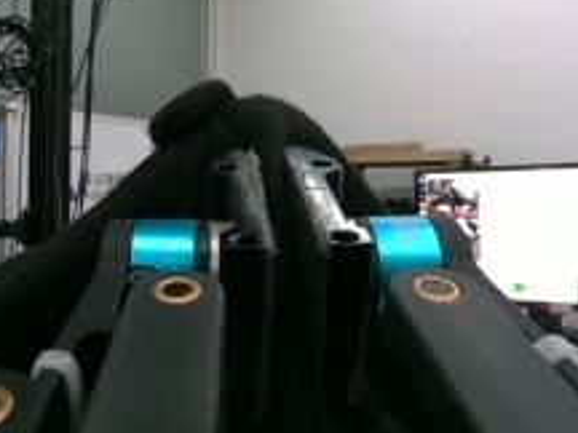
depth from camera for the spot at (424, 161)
About 2.94m
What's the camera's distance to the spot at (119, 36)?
About 3.21m
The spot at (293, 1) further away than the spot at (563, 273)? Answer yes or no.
Yes
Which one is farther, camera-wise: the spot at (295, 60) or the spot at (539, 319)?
The spot at (295, 60)
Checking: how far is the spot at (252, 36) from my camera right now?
About 3.67m
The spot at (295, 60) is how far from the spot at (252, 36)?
About 0.38m
